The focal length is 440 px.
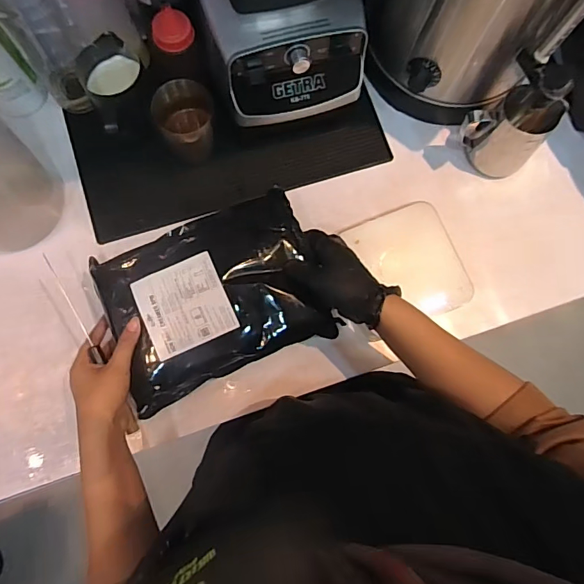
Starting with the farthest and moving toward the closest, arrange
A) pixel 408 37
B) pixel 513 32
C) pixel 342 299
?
pixel 408 37 > pixel 513 32 > pixel 342 299

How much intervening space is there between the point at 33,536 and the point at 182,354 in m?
1.345

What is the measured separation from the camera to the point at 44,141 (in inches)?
25.65

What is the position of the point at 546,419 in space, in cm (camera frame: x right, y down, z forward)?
(24.1, 12.1, 42.0)

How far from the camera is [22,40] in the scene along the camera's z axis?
551 mm

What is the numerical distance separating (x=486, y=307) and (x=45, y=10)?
695mm

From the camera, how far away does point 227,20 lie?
1.657 ft

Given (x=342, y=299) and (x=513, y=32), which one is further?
(x=513, y=32)

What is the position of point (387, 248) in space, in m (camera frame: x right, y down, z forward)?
(0.132, -0.060, 0.613)

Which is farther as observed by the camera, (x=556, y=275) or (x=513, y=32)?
(x=556, y=275)

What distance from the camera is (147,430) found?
1.890 ft

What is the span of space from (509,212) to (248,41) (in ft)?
1.473

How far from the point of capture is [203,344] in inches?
20.43

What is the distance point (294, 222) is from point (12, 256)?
39.9 centimetres

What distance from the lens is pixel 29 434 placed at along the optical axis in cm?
57.9

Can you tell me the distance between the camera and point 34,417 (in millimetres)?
584

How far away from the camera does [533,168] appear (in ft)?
2.209

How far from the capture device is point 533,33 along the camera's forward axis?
0.528 m

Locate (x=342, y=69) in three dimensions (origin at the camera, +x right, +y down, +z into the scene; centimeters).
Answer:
(6.4, -27.9, 55.4)

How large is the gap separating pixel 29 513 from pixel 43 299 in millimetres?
1187

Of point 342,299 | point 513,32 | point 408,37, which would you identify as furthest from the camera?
point 408,37

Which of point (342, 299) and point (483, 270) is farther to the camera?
point (483, 270)

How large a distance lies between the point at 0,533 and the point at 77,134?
1.369 metres
